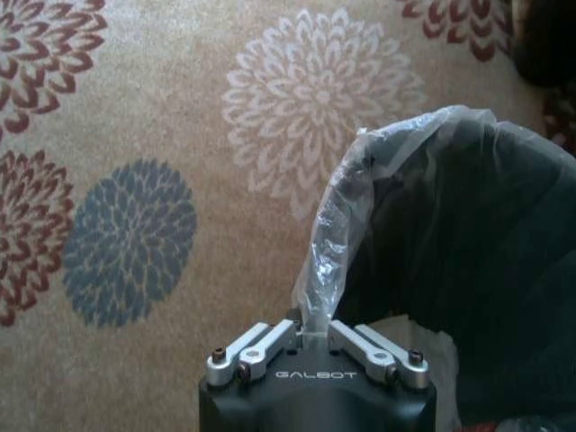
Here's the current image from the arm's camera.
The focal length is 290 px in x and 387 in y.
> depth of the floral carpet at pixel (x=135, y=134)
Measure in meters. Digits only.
0.650
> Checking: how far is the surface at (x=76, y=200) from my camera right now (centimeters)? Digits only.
60.3
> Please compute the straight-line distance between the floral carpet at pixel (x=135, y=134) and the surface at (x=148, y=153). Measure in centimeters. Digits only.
5.2
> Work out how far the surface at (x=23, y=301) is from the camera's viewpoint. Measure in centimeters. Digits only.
54.4
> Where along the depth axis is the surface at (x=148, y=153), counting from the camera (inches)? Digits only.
25.0
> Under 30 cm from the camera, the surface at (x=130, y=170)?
No
